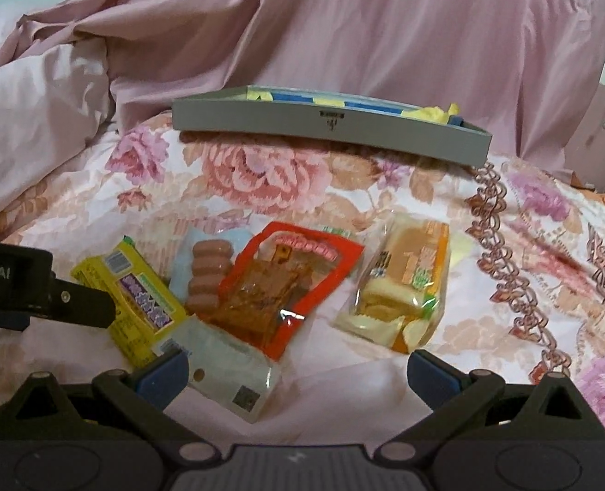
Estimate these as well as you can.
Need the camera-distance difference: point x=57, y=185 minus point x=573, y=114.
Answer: roughly -184 millimetres
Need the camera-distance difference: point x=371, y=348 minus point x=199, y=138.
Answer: roughly -167 millimetres
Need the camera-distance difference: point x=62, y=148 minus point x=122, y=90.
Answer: roughly -103 millimetres
